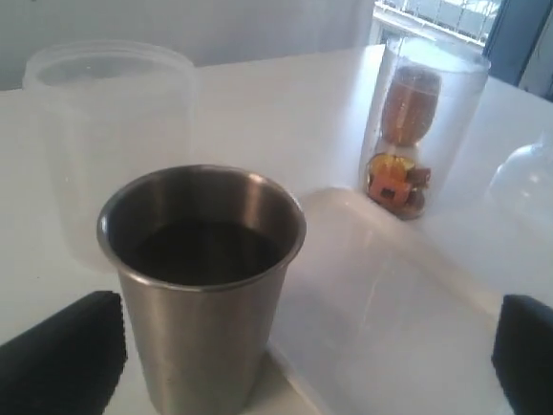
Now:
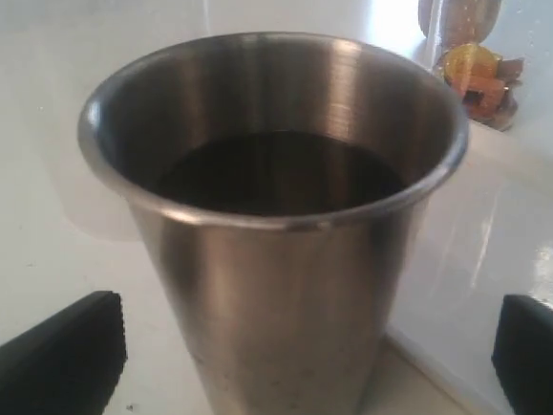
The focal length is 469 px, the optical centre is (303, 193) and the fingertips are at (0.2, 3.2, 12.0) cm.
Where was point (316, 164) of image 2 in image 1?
[236, 242]
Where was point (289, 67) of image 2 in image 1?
[219, 185]
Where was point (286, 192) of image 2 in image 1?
[212, 260]
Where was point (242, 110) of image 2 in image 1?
[189, 207]
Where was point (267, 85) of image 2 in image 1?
[205, 194]
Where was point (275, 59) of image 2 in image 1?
[210, 181]
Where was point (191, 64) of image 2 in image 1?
[159, 183]
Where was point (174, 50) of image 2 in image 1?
[150, 176]
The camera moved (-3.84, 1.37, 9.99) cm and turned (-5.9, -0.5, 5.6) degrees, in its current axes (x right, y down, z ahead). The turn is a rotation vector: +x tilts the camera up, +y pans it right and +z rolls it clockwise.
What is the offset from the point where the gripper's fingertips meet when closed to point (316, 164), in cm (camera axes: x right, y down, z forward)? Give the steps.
Match in image 1: (236, 242)
Lens distortion: small
Corrected for the turn = (236, 242) rotated by (5.9, 0.5, -5.6) degrees = (243, 200)
Parallax in x = 243 - 316 = -73 px
Pixels from centre = 243 - 303 = -60 px
Depth = (focal length * move right - pixels from centre * move ahead) / parallax = (469 * (-3.84) - (-60) * 9.99) / (-73) = (-1800.96 - (-599.4)) / (-73) = -1201.56 / (-73) = 16.5 cm
Right of the camera = (x - centre x) * depth / focal length = (316 - 303) * 16.5 / 469 = 0.5 cm
Down from the camera = (y - centre y) * depth / focal length = (164 - 193) * 16.5 / 469 = -1.0 cm
Offset = (right, down, depth) - fingertips = (0.5, -1.0, 16.5) - (0.2, 3.2, 12.0) = (0.3, -4.2, 4.5) cm
Between the fingers? no
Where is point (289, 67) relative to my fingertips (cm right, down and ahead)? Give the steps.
Match in image 1: (219, 185)
Lens distortion: small
Corrected for the turn = (219, 185) rotated by (5.9, 0.5, -5.6) degrees = (220, 145)
Parallax in y = 145 - 67 = 78 px
Pixels from centre = 145 - 193 = -48 px
Depth = (focal length * move down - pixels from centre * move ahead) / parallax = (469 * 1.37 - (-48) * 9.99) / 78 = (642.53 - (-479.52)) / 78 = 1122.05 / 78 = 14.4 cm
Right of the camera = (x - centre x) * depth / focal length = (289 - 303) * 14.4 / 469 = -0.4 cm
Down from the camera = (y - centre y) * depth / focal length = (67 - 193) * 14.4 / 469 = -3.9 cm
Offset = (right, down, depth) - fingertips = (-0.4, -3.9, 14.4) - (0.2, 3.2, 12.0) = (-0.6, -7.1, 2.4) cm
Between the fingers? no
